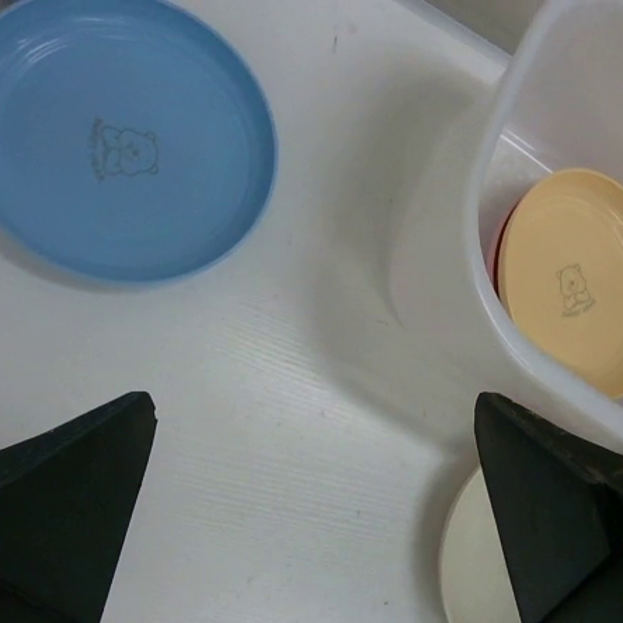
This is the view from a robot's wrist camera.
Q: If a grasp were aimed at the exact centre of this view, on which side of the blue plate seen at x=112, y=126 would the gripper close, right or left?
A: Right
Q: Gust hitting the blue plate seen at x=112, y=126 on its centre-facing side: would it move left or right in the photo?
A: Left
